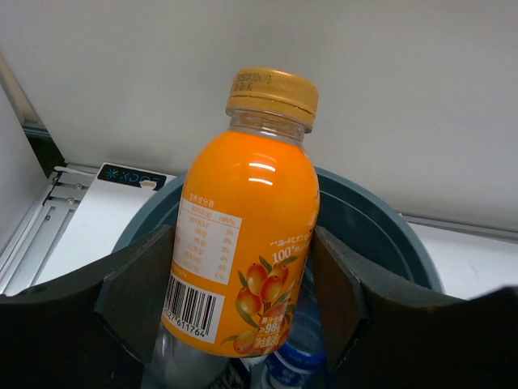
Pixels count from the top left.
camera-nearest of the dark teal bin and the dark label at column 112, row 173 = The dark teal bin
width across the stubby orange bottle = 5cm
estimated depth of the stubby orange bottle = 11cm
longest extent of the stubby orange bottle = 11cm
